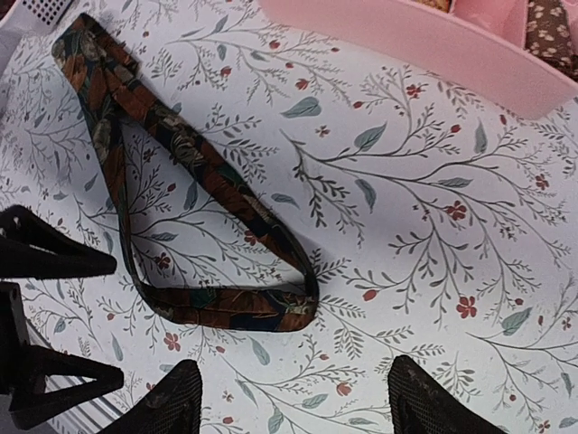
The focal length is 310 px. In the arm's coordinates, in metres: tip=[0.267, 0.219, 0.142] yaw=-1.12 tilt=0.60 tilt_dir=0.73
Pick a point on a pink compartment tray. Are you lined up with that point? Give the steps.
Pink compartment tray: at (490, 63)
Going straight down, the gripper lands at: (328, 306)
Offset right in the picture ≈ 0.132 m
Offset up in the picture ≈ 0.165 m
Picture right, in the arm's axes = (cos(yaw), sin(yaw)) = (cos(-1.12), sin(-1.12)) = (0.436, -0.900)
Picture up, in the arm's axes = (-sin(yaw), cos(yaw)) = (0.900, 0.436)
Move = offset right × picture right + offset up × picture up = 0.132 × (0.436, -0.900) + 0.165 × (0.900, 0.436) = (0.206, -0.047) m
Target = tip + move = (0.267, 0.219) + (0.206, -0.047) = (0.473, 0.172) m
Length of the move = √(0.206² + (-0.047)²) = 0.211 m
Lined up (within 0.02 m)? 0.211 ≥ 0.02, so no
